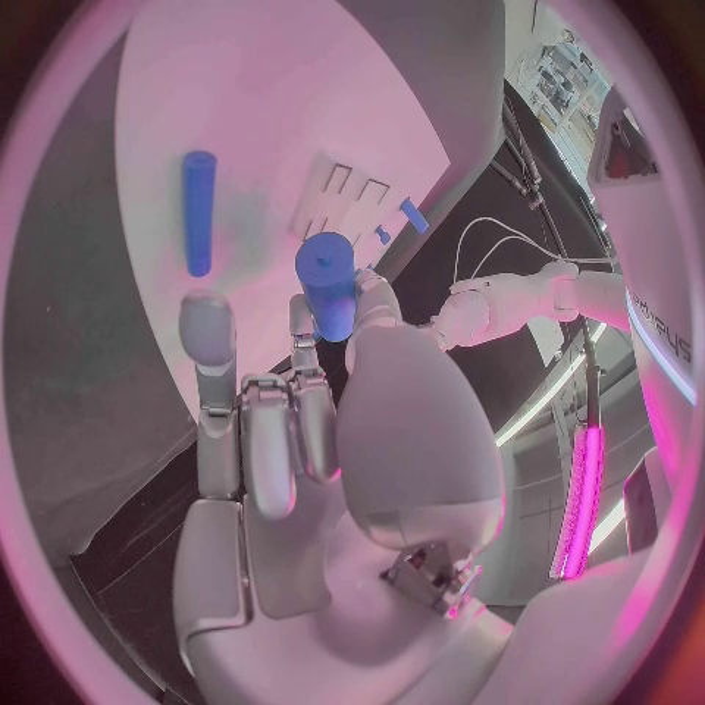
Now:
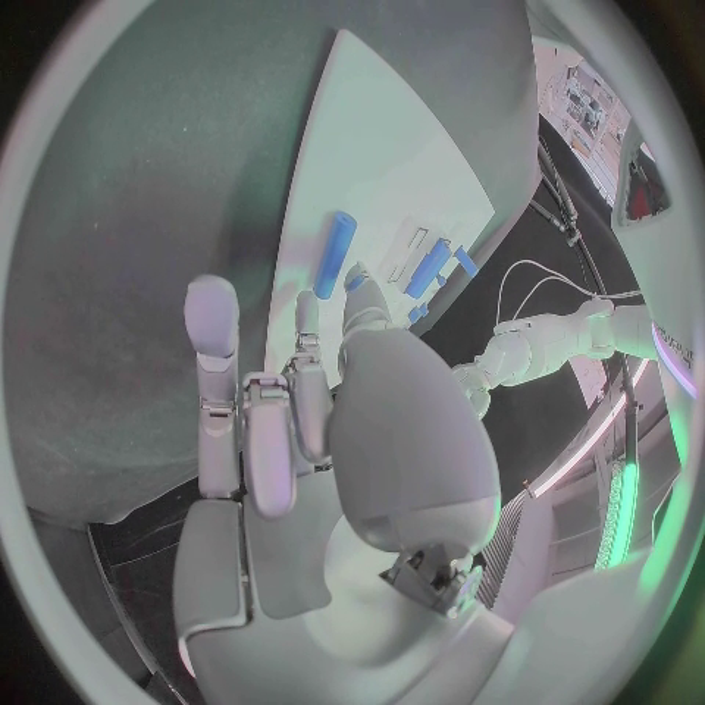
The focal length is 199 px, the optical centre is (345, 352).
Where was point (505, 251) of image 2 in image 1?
[462, 209]
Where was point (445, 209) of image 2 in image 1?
[381, 145]
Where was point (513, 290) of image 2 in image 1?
[471, 247]
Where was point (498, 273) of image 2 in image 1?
[456, 230]
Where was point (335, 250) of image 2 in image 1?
[194, 207]
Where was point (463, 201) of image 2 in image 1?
[406, 139]
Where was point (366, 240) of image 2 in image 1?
[259, 186]
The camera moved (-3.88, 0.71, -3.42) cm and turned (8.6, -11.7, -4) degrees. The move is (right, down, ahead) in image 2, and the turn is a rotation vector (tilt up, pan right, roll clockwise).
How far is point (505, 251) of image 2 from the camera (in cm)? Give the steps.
Same point in image 1: (462, 209)
Lens distortion: too large to triangulate
Depth ~ 57.4 cm
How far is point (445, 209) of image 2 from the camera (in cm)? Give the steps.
Same point in image 1: (381, 145)
Lens distortion: too large to triangulate
Depth ~ 17.0 cm
